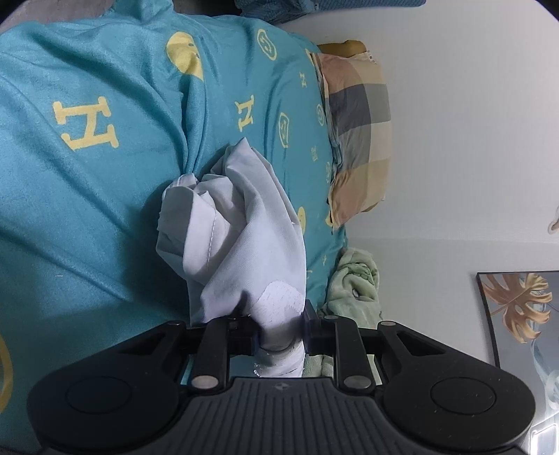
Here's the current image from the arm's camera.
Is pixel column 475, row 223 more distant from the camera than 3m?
No.
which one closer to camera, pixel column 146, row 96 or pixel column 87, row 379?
Pixel column 87, row 379.
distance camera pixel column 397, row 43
0.824m.
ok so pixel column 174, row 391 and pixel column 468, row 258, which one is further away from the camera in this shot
Pixel column 468, row 258.
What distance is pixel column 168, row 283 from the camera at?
0.196m.
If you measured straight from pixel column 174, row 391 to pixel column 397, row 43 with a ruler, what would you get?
1.328m.
